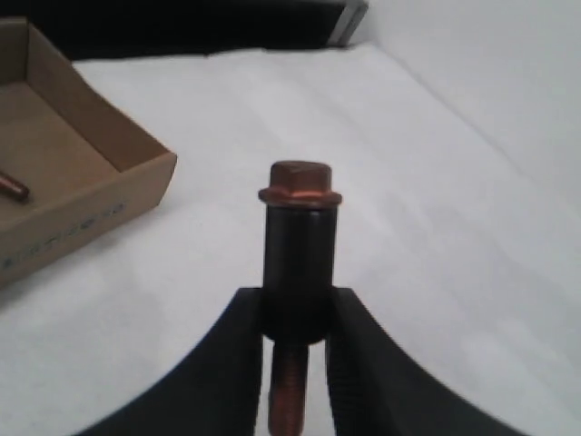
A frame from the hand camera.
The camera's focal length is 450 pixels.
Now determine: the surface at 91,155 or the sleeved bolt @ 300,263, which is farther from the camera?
the surface at 91,155

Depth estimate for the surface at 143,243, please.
27.7 cm

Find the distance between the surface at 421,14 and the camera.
66.5 cm

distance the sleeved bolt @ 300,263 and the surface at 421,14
65.8 cm

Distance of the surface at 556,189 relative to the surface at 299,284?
59.4 cm

